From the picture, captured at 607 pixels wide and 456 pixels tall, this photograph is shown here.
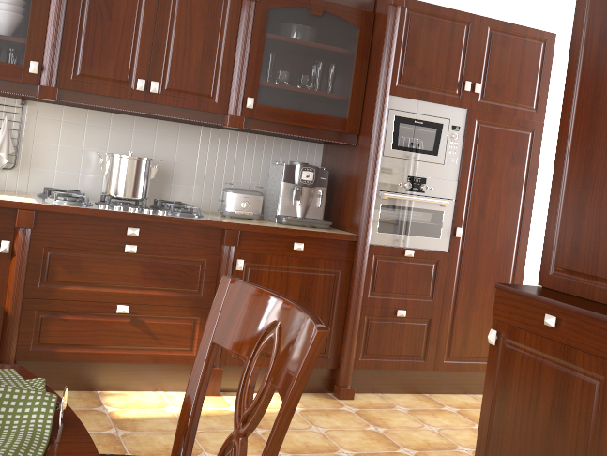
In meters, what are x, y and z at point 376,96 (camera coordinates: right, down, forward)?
(0.36, -0.65, 4.05)

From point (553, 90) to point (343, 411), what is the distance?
8.44 feet

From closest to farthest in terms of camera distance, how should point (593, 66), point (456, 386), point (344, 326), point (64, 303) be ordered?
point (593, 66) → point (64, 303) → point (344, 326) → point (456, 386)

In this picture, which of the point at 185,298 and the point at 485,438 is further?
the point at 185,298

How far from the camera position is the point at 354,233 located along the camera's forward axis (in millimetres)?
4183

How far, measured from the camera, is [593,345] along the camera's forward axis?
2.39 meters

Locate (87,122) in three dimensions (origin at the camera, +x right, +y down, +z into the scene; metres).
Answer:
(-1.07, -0.53, 4.17)

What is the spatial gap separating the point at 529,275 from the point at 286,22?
2.38 meters

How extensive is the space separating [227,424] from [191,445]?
2.49 metres

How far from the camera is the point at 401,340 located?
4.31 metres

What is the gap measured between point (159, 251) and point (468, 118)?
1.75 meters

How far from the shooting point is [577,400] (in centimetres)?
243

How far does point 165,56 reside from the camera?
3.82 meters

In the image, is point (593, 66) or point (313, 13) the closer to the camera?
point (593, 66)

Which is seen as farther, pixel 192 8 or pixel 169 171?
pixel 169 171

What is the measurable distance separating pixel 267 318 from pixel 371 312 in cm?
323

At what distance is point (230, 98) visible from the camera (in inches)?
155

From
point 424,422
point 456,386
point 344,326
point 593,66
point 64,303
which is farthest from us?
point 456,386

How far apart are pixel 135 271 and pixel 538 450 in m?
1.96

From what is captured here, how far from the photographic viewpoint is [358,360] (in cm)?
423

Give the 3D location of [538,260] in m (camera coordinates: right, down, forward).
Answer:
(1.52, 0.21, 5.30)

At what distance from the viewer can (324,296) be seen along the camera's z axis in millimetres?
4118

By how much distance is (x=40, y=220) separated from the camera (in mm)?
3587
